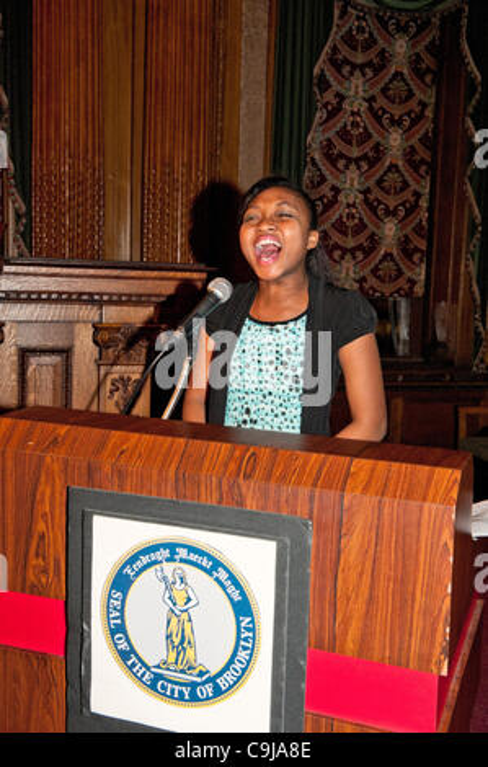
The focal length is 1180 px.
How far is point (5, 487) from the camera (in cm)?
191.4
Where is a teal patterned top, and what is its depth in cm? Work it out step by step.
Position in the image: (268, 376)
Edge pixels: (258, 428), (278, 322)
Size in pixels = √((278 − 258)² + (428 − 322)²) = 108 px
Actual size ≈ 23.3 cm
Depth = focal length × actual size / size in pixels = 1180 × 23.3 / 108 = 254.6 cm
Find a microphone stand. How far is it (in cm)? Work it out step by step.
Position in the image: (178, 389)
Edge pixels: (165, 420), (190, 356)
Size in pixels = √((190 − 165)² + (420 − 356)²) = 69 px
Actual size ≈ 12.7 cm
Depth = focal length × actual size / size in pixels = 1180 × 12.7 / 69 = 217.2 cm
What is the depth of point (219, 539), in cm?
177.0
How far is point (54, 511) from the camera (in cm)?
187.5
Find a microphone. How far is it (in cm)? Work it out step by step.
Position in the image: (206, 305)
Edge pixels: (159, 340), (227, 279)
Size in pixels = √((227 − 159)² + (340 − 279)²) = 91 px
Actual size ≈ 16.5 cm
Depth = focal length × actual size / size in pixels = 1180 × 16.5 / 91 = 214.0 cm
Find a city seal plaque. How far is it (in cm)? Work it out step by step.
Position in the image: (181, 622)
Edge pixels: (131, 549), (230, 694)
Size in pixels = √((230 − 131)² + (694 − 549)²) = 176 px
Actual size ≈ 26.7 cm
Depth = focal length × actual size / size in pixels = 1180 × 26.7 / 176 = 179.0 cm
